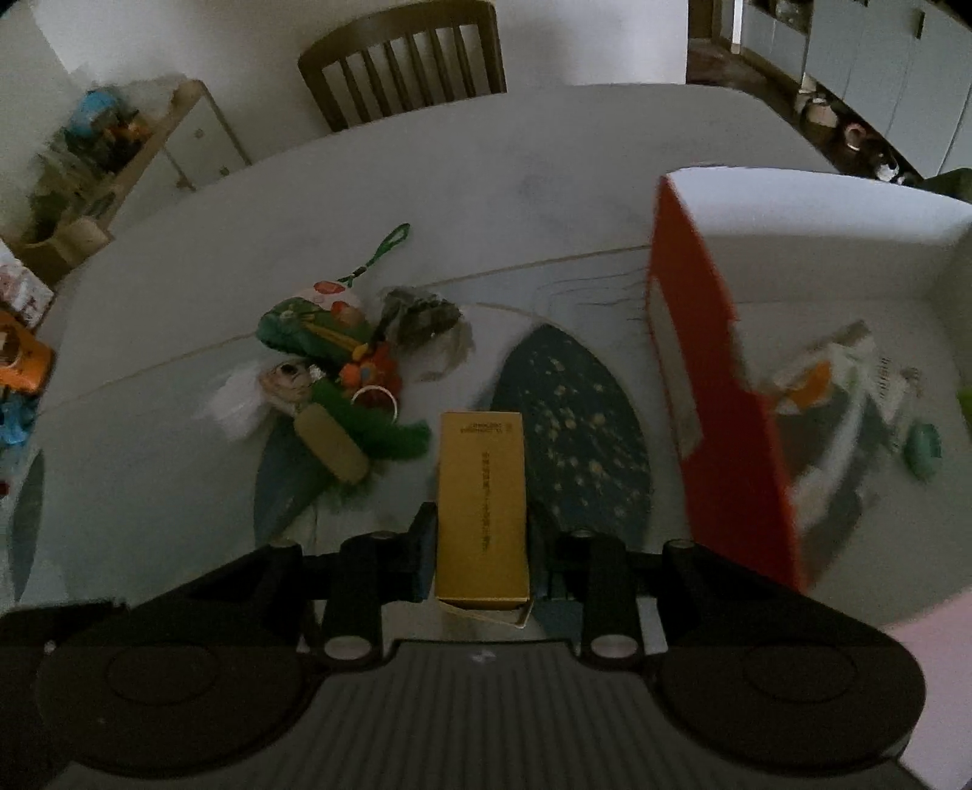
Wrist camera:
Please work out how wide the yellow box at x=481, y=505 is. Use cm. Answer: Roughly 2.4 centimeters.
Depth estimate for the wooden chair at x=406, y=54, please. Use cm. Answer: Roughly 78.9 centimeters.
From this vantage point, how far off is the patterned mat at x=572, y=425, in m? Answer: Roughly 0.244 meters.
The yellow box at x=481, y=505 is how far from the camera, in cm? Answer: Roughly 12.5 centimeters.
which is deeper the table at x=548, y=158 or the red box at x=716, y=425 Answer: The table.
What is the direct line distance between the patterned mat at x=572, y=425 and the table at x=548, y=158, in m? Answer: Roughly 0.256 meters.
